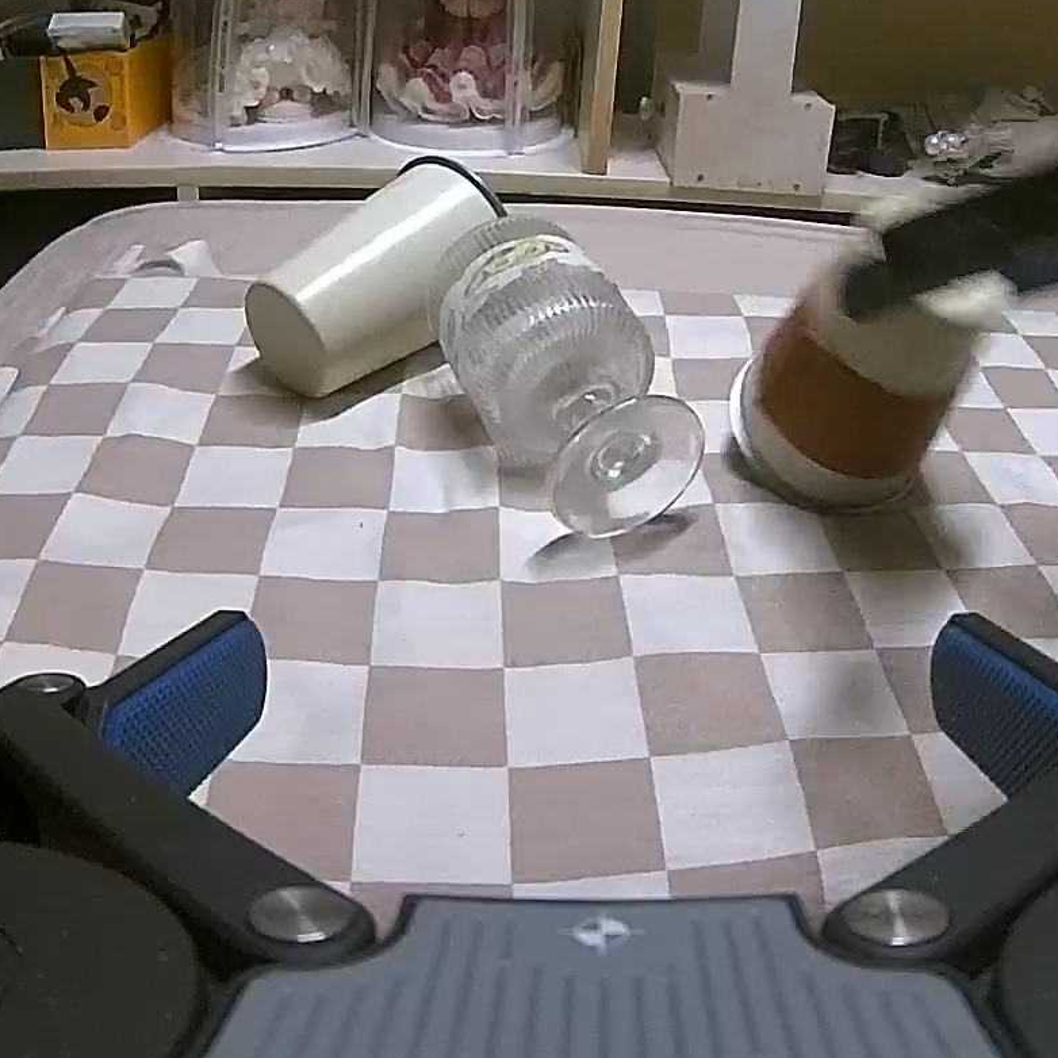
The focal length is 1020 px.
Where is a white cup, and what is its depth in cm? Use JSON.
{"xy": [341, 310], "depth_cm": 39.4}
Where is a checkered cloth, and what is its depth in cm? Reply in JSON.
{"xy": [694, 701], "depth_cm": 28.9}
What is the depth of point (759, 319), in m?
0.51
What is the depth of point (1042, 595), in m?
0.34
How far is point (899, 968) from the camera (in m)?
0.06
